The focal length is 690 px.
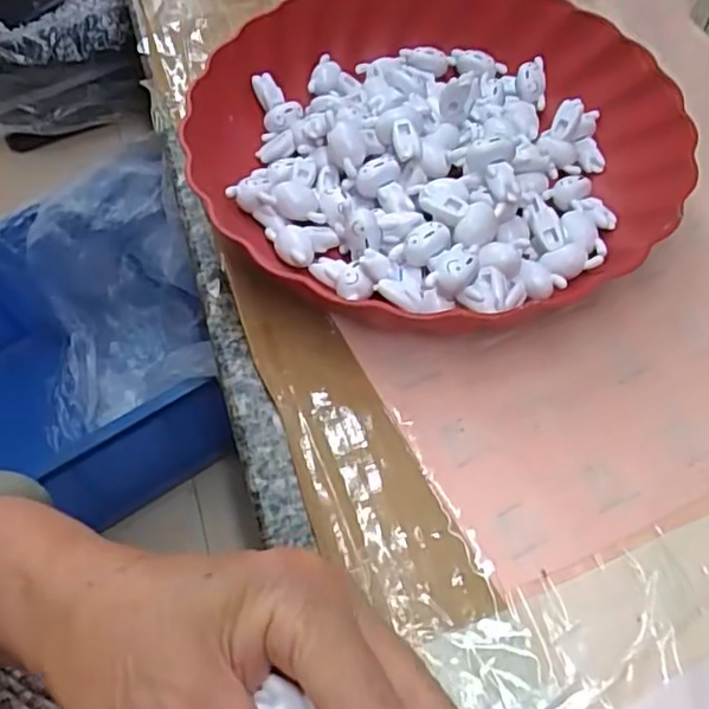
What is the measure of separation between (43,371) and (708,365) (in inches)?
42.38

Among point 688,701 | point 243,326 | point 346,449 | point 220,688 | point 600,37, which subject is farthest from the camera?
point 600,37

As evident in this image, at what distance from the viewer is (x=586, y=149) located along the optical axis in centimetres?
37.9

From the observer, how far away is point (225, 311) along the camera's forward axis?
0.341 metres

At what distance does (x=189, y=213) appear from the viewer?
37.3cm

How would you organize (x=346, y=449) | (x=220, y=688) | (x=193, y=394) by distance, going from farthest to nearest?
(x=193, y=394) → (x=346, y=449) → (x=220, y=688)

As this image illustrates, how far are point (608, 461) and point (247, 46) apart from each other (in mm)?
286

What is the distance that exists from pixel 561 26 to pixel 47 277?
905mm

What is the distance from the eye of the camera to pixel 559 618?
25.3cm

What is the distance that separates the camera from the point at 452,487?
0.284m

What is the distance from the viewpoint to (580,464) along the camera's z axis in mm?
289

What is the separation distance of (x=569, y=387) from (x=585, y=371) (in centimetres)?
1.2

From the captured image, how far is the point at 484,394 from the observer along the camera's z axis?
1.001 feet

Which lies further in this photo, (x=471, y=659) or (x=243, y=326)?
(x=243, y=326)

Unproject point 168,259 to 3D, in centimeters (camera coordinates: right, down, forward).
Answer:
(-27.9, -14.3, 103.1)

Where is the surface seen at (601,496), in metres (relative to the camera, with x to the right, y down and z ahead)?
(0.101, 0.058, 0.281)

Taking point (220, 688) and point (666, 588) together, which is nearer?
point (220, 688)

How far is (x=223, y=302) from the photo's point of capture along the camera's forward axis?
34.4 centimetres

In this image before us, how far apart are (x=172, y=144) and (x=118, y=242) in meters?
0.779

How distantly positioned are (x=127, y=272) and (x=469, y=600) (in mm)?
1028

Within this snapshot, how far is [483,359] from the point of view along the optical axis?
31.5cm

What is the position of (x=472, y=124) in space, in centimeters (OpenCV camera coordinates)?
(6.6, -12.9, 37.9)
